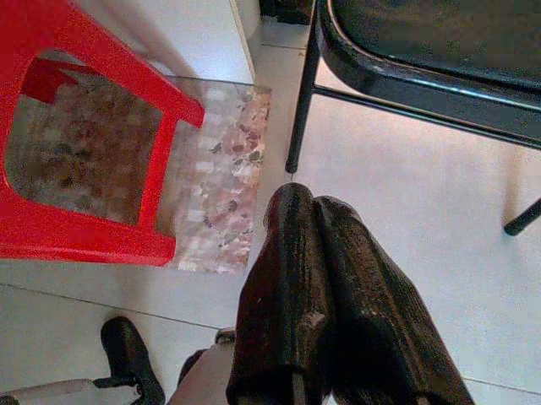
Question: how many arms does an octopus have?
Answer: eight arms

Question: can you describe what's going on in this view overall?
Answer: the camera looks down at a pale tiled floor, with a dark two-part gripper reaching in from the bottom. there's a red plastic stool or chair on the left near a patterned mat, and a black chair with metal legs at the top right. a black shoe shows at the lower left.

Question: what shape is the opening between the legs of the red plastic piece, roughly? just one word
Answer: rectangular

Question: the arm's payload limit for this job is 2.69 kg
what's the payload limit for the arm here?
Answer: 2.69 kg

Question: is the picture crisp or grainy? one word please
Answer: grainy

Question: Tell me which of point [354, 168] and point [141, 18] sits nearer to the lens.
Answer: point [141, 18]

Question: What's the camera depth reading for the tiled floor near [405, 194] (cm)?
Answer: approximately 61.4 centimeters

